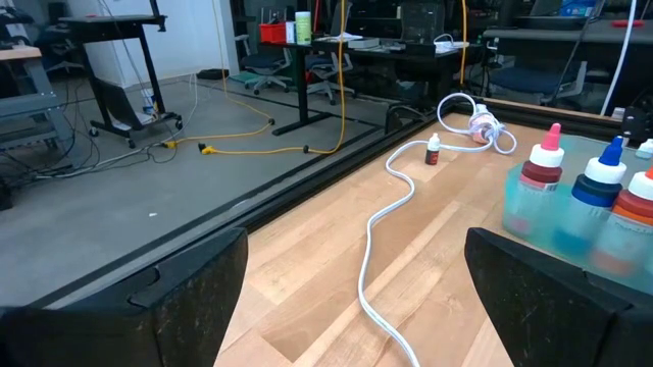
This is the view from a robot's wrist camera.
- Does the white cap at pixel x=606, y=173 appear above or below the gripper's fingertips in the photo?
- Above
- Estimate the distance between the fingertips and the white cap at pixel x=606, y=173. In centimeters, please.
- About 30.3 centimetres
